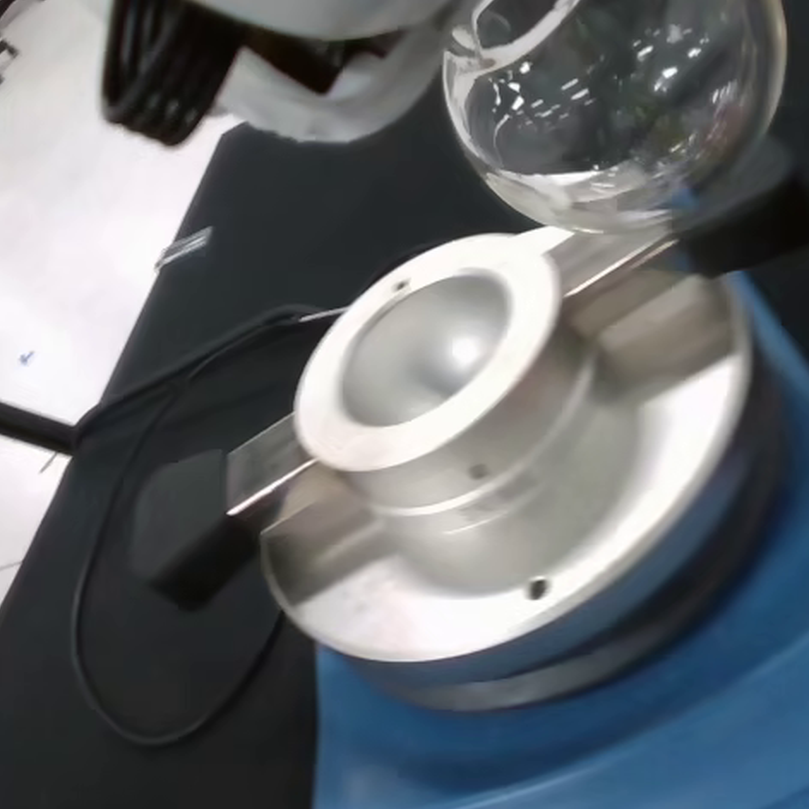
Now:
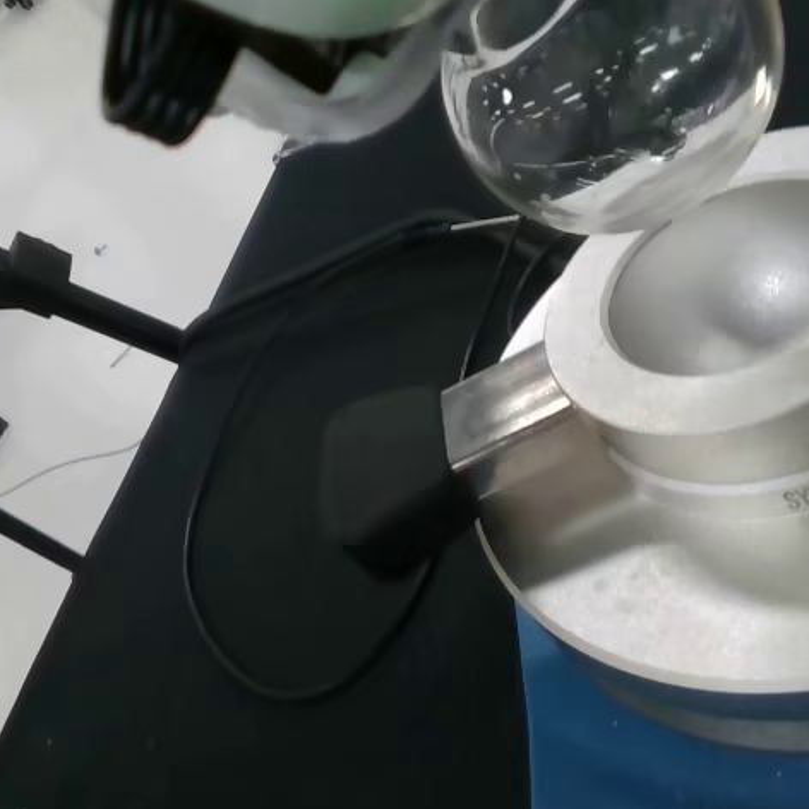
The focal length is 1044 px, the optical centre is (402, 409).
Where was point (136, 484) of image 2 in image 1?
[30, 570]
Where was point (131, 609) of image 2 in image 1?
[24, 683]
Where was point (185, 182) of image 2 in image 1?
[108, 285]
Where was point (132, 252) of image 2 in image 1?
[58, 357]
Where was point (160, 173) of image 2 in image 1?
[82, 278]
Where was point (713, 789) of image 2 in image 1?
[441, 747]
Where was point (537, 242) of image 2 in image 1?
hidden
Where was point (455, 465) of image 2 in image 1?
[231, 510]
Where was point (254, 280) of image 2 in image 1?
[137, 375]
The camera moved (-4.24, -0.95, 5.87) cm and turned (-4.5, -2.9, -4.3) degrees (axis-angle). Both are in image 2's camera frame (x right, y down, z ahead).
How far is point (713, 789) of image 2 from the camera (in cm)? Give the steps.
Match in image 1: (441, 747)
Lens distortion: small
Without the rotation = (441, 747) rotated by (4.5, 2.9, 4.3) degrees = (471, 663)
Disparity in x = 471 - 713 = -242 px
Pixels from centre = 471 - 402 = 69 px
Depth = (focal length · move right - pixels from centre · move ahead) / disparity = (1044 · (-4.24) - 69 · 5.87) / (-242) = (-4426.56 - 405.03) / (-242) = -4831.59 / (-242) = 20.0 cm
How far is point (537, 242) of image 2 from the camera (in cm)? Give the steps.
Match in image 1: hidden, so can't triangulate
Depth by eye ≈ 45.0 cm
